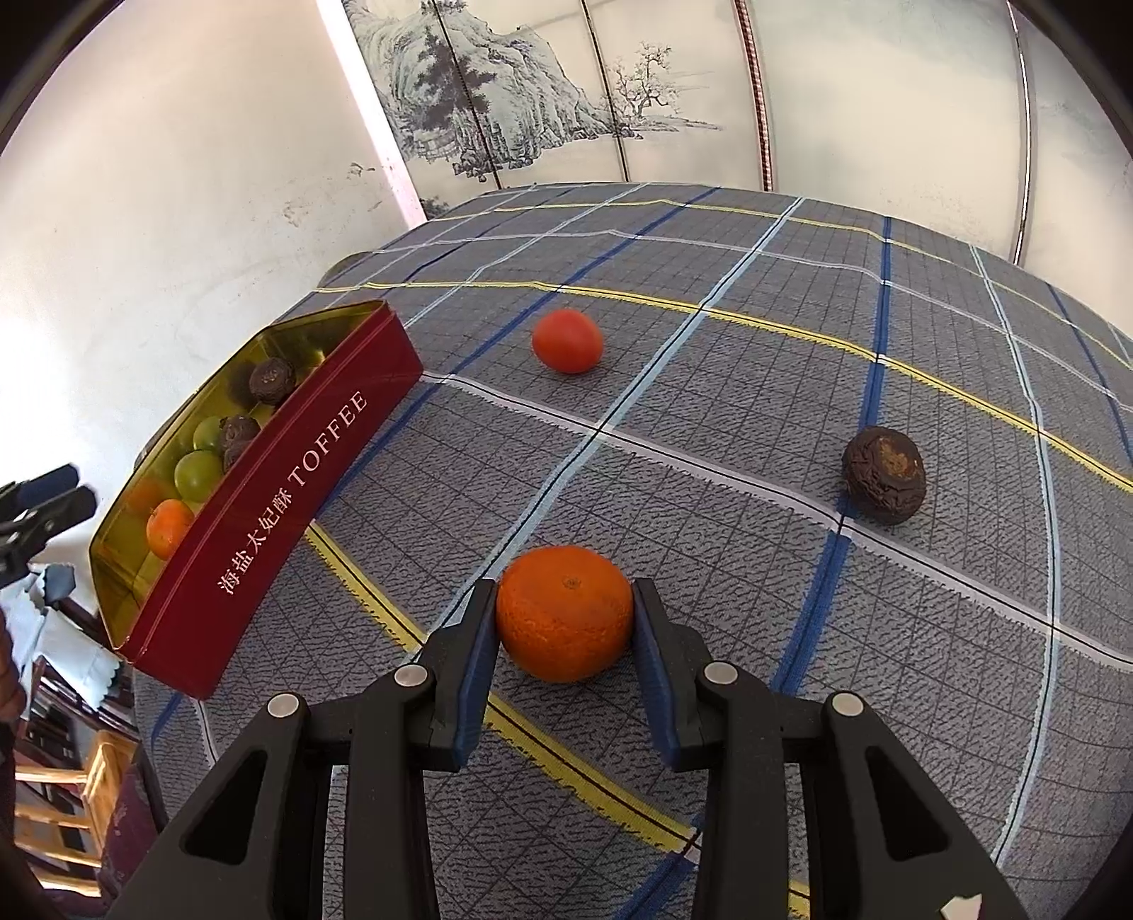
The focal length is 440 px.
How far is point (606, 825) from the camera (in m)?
0.086
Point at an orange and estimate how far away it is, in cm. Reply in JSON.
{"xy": [565, 613], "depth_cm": 10.0}
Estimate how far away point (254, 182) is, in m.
1.004
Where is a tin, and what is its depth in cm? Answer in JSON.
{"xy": [284, 489], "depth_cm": 17.3}
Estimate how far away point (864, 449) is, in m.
0.119
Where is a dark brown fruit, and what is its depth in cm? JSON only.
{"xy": [884, 475], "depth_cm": 11.2}
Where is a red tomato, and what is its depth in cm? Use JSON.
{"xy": [567, 340], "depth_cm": 19.6}
